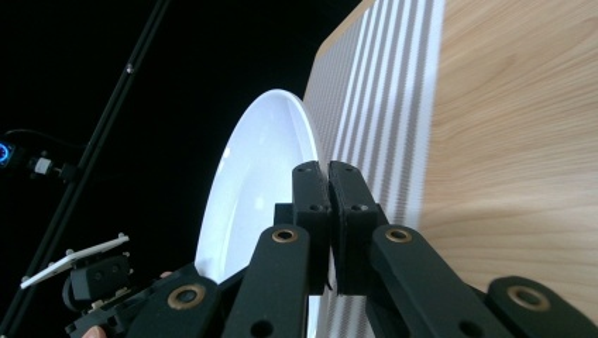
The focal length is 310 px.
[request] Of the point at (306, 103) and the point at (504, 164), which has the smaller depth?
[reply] The point at (504, 164) is closer to the camera.
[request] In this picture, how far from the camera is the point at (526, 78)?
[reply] 18.1cm from the camera.
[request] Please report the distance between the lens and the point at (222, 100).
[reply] Looks like 115.4cm.
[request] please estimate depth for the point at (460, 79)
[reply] I'd estimate 22.9cm.
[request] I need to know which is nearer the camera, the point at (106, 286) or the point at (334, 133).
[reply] Looks like the point at (106, 286).
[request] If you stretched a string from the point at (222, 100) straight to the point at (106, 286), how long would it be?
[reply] That's roughly 94.8cm.
